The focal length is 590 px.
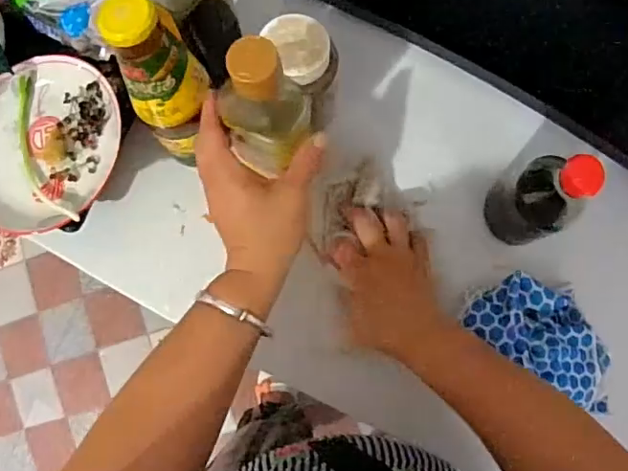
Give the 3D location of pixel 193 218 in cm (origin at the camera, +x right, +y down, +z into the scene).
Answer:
(-12.5, -1.8, 60.8)

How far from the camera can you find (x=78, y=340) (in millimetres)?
1434

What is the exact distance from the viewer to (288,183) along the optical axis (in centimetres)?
43.8

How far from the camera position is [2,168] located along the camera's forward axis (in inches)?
20.65

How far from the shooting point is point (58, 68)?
53.4cm

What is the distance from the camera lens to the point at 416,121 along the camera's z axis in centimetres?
61.3

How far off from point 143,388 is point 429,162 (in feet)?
1.238

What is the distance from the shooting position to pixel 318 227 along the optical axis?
57.2 cm

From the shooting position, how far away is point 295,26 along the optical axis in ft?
1.540

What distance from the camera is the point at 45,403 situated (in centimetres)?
139.7

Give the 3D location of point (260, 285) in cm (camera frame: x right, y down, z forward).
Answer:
(-3.9, 3.6, 42.5)

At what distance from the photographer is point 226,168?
17.14 inches

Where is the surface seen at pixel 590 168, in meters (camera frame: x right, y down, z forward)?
(0.212, -0.054, 0.416)

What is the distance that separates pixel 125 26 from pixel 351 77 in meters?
0.320
